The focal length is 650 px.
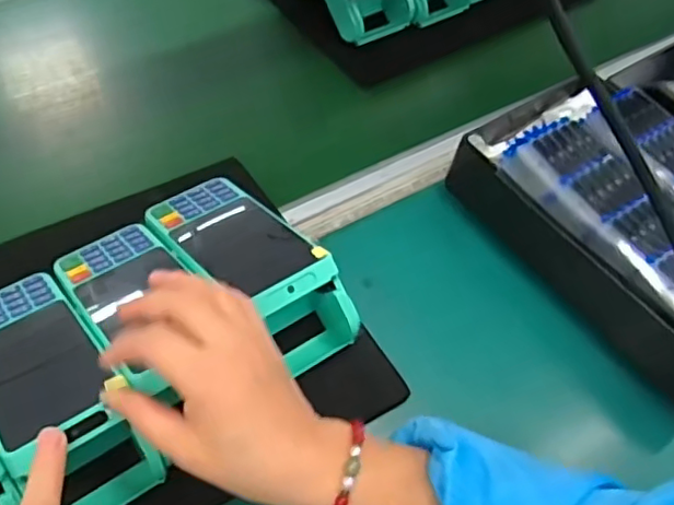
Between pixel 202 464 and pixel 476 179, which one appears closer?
pixel 202 464

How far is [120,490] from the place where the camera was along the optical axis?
14.20 inches

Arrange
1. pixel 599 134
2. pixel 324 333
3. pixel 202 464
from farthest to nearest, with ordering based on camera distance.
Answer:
pixel 599 134 → pixel 324 333 → pixel 202 464

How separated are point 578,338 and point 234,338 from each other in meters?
0.307

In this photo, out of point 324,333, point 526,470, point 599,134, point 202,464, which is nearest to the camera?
point 202,464

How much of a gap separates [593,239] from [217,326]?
0.936ft

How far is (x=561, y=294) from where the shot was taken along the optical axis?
51.8 centimetres

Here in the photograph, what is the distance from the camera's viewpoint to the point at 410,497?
0.312 meters

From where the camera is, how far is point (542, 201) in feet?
1.623

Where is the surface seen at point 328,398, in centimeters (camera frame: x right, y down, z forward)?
(-0.7, 10.0, 44.1)

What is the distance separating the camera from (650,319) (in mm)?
461

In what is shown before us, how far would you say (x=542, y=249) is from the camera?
51.5 cm

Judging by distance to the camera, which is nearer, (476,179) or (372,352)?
(372,352)

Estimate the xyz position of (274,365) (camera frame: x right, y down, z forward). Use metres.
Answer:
(-0.033, 0.059, 0.330)

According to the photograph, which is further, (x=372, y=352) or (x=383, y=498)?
(x=372, y=352)

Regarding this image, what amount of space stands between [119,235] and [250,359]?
19.2 centimetres

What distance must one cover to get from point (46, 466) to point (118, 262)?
163mm

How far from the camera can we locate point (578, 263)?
0.491m

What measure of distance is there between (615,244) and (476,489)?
22.5 centimetres

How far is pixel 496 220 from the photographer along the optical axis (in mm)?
539

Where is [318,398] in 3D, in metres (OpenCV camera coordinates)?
(-0.014, 0.100, 0.441)

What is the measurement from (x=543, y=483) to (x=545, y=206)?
0.728ft

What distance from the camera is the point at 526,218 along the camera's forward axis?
51.1 cm
